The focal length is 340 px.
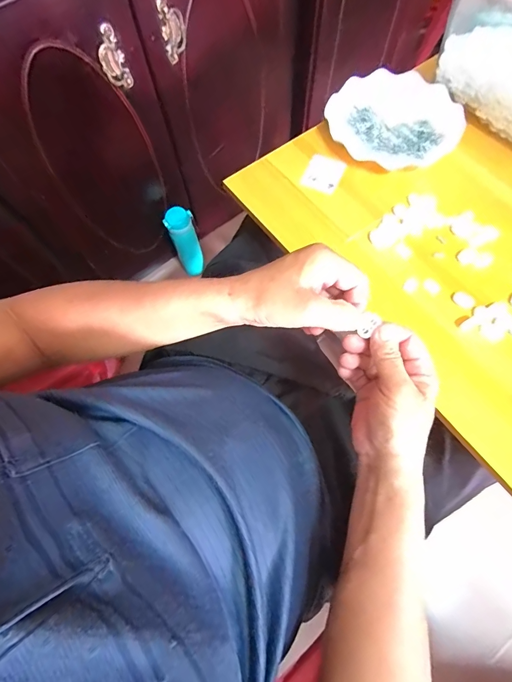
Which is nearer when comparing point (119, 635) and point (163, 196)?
point (119, 635)

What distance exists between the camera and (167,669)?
0.537ft

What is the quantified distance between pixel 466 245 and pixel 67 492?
49.6cm

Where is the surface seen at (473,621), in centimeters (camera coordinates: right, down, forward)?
(47.9, 62.1, 75.8)

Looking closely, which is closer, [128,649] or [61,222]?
[128,649]

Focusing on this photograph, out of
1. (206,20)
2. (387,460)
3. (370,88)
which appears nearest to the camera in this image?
(387,460)

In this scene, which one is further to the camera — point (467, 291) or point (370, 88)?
point (370, 88)

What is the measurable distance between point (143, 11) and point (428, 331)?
629 mm

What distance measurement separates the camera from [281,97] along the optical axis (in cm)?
80.4

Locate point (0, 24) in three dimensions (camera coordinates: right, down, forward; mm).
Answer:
(-318, -394, 427)

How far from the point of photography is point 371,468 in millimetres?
294

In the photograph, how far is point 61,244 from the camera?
0.83 meters

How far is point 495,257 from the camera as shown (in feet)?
1.41

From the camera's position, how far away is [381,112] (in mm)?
516

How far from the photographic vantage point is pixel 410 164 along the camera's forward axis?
1.566 feet

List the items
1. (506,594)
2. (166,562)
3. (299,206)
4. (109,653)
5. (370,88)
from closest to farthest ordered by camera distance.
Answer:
(109,653) < (166,562) < (299,206) < (370,88) < (506,594)

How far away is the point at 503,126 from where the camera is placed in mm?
473

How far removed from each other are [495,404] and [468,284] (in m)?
0.14

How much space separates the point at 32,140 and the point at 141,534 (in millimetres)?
693

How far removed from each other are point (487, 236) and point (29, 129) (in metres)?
0.73

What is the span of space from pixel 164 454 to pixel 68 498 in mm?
76

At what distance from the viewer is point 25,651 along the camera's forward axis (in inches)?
5.28

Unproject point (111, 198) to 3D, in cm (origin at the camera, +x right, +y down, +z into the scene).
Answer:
(-33.7, -33.1, 79.8)
